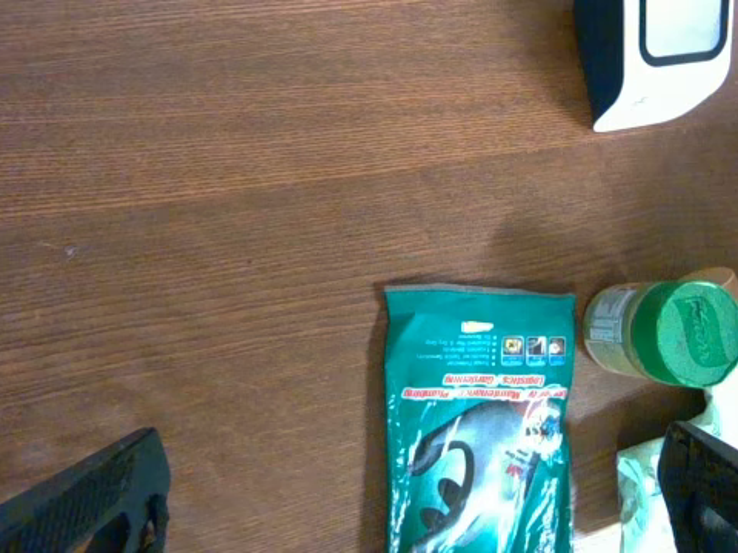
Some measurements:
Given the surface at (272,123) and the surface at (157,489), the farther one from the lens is the surface at (272,123).
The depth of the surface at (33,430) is 314 millimeters.
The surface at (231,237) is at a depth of 337 millimeters.
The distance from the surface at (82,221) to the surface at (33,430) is 128 millimeters.
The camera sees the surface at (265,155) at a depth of 343 millimeters.
